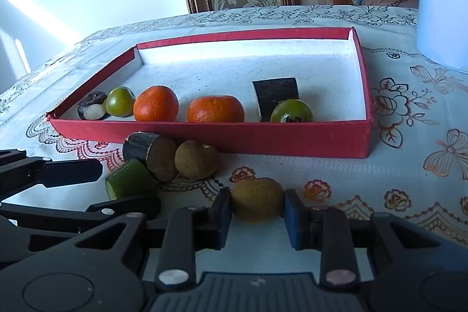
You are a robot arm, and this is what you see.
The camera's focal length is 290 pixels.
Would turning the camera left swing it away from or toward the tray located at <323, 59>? away from
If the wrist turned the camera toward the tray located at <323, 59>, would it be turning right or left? right
